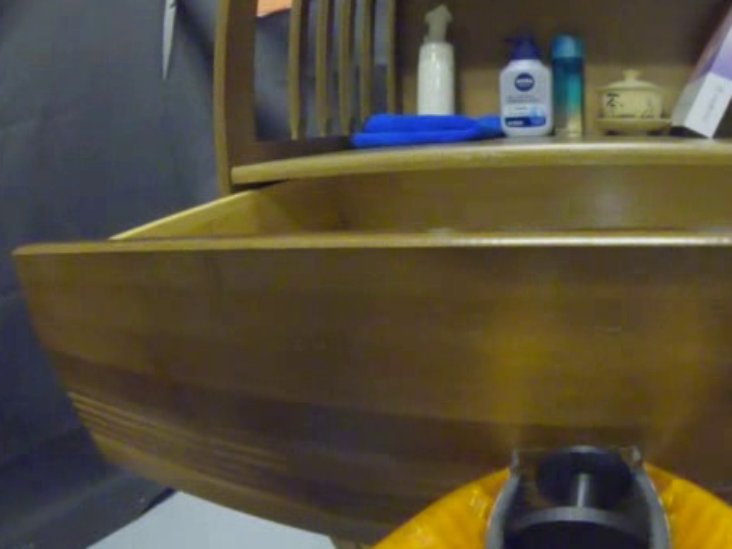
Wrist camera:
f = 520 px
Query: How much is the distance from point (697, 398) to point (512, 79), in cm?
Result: Around 51 centimetres, point to point.
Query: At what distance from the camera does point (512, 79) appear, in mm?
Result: The camera is 531 millimetres from point (512, 79).
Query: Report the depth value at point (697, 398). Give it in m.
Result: That's 0.11 metres.
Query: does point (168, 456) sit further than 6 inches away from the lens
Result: yes
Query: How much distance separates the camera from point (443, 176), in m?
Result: Maybe 0.32 metres.
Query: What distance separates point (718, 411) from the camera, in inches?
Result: That's 4 inches.
